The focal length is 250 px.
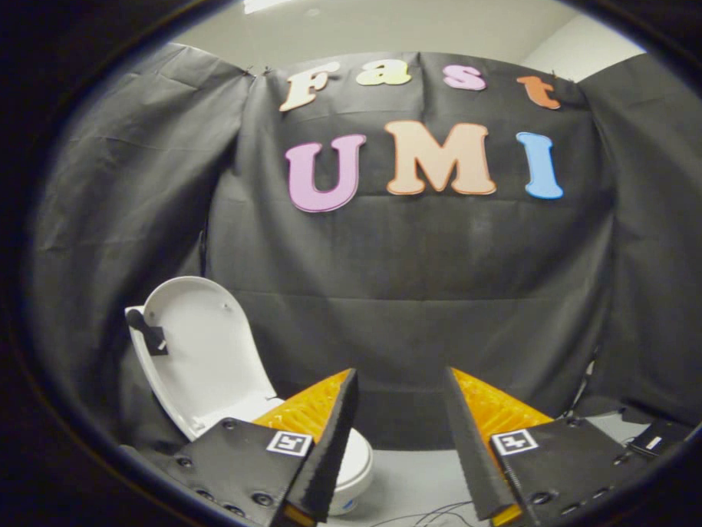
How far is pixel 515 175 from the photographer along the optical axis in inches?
25.56

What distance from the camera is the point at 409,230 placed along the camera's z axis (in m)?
0.74

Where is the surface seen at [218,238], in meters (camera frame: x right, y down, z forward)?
(-0.543, -0.118, 0.915)

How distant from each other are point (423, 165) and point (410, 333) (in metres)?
0.60

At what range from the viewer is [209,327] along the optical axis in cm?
58.7

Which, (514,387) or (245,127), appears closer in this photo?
(514,387)

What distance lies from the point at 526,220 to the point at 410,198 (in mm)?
387

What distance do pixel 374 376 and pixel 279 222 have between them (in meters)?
0.68

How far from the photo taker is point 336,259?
807 millimetres

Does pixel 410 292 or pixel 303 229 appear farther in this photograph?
pixel 303 229

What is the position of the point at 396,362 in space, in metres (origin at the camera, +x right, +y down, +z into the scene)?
(0.132, 0.361, 0.736)

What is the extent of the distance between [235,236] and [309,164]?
0.41 meters

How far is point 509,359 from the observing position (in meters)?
0.65

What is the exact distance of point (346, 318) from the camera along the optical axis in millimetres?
783

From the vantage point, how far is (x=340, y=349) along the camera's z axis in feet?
2.57

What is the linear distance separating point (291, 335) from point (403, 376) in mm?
411

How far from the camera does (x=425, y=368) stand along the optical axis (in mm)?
713

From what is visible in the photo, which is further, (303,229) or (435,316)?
(303,229)

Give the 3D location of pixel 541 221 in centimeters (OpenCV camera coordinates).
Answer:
(60.2, -16.9, 63.3)

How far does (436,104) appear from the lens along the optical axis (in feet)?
2.29

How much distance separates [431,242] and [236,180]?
32.61 inches
